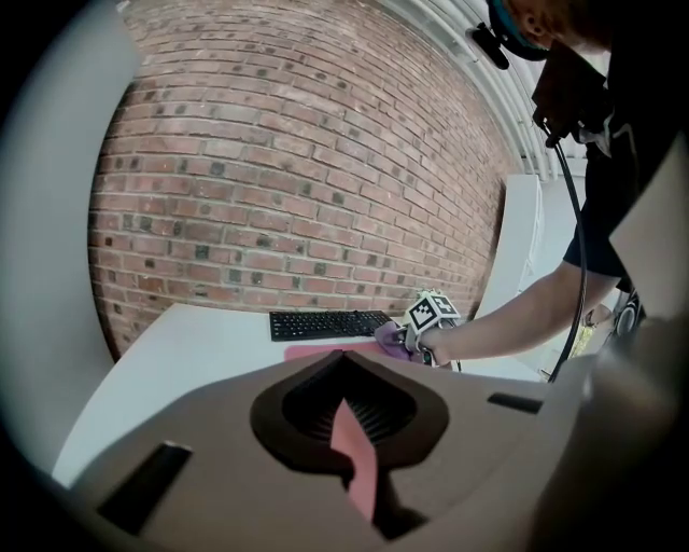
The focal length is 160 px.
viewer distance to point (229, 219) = 38.5 centimetres
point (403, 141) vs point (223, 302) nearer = point (223, 302)
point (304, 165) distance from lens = 42.0 centimetres
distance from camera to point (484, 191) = 83.9 centimetres
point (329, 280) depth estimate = 56.1 centimetres
